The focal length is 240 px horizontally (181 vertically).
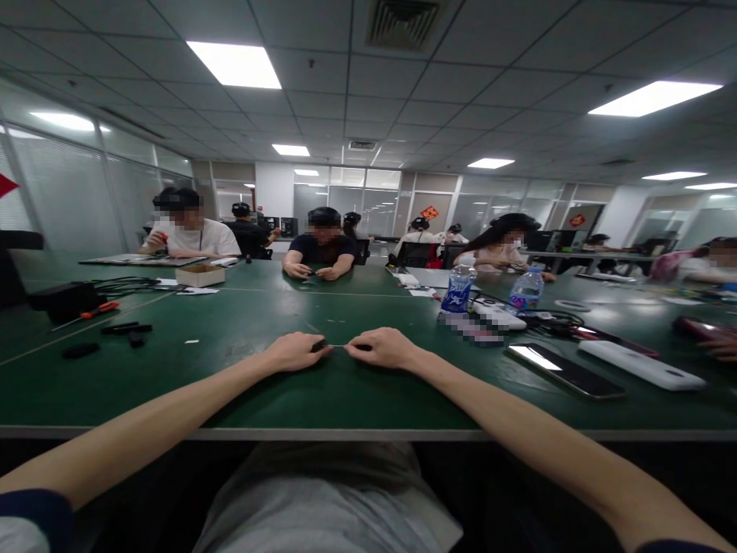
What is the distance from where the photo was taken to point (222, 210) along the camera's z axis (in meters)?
6.513

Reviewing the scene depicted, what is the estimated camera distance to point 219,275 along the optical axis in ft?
2.767

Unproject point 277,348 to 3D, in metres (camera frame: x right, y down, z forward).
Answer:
(-0.143, 0.151, 0.367)

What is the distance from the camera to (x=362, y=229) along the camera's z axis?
5.731 meters

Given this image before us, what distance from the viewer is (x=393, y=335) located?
0.409 metres

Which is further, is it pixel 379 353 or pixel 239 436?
pixel 379 353

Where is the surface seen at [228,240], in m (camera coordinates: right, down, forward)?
(-0.894, -0.308, 1.472)

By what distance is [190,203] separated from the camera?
1392 millimetres

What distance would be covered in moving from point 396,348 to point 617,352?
474mm

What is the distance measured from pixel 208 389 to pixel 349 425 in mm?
179

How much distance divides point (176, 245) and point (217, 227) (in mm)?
272

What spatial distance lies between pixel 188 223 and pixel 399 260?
2.165m

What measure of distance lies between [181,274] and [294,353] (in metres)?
0.683

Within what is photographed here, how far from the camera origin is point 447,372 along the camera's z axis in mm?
359

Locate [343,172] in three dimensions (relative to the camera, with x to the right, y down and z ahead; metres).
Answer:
(-0.589, -3.159, 5.542)

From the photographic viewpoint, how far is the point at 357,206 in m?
5.463

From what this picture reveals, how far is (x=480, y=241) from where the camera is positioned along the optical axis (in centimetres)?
174.4

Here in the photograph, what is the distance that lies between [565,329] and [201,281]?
1.086 meters

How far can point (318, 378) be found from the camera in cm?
36.7
